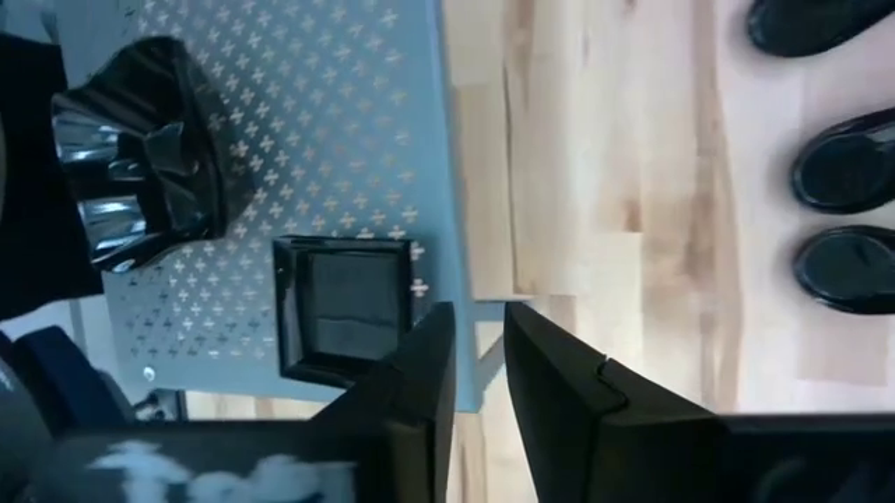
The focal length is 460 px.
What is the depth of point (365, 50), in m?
0.190
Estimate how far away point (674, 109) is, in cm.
28.5
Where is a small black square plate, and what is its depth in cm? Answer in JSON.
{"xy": [340, 277], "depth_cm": 19.7}
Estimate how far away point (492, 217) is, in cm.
33.7
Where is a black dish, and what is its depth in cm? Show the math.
Pixel: (843, 166)
Edge pixels: (843, 123), (843, 213)
Span in the image = 213 - 123 = 90 px
True span: about 4.9 cm
Depth = focal length * true span / span in the image = 460 * 4.9 / 90 = 25.0 cm
